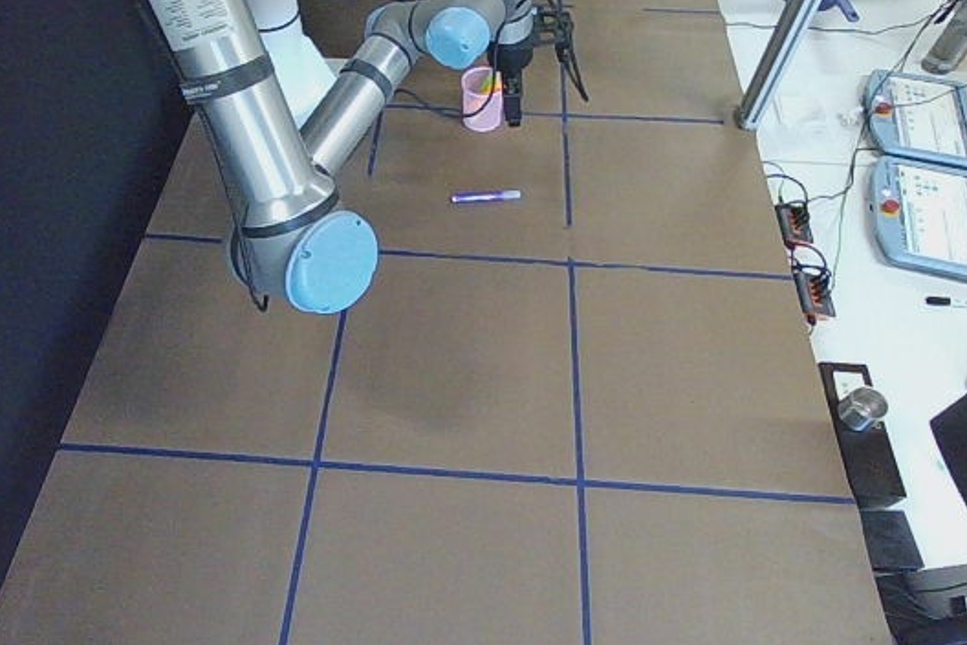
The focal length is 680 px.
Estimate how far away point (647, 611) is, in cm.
90.9
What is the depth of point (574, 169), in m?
1.380
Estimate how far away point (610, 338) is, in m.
1.149
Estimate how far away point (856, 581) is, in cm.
92.8
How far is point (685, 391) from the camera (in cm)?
109.2
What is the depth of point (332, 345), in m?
1.141
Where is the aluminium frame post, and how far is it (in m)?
(795, 32), 1.239 m
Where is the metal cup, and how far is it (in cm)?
(863, 407), 108.9 cm
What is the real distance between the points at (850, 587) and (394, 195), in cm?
96.7
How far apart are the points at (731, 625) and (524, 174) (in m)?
0.844
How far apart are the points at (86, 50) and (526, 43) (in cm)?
76.5
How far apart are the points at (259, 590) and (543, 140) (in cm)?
98.6
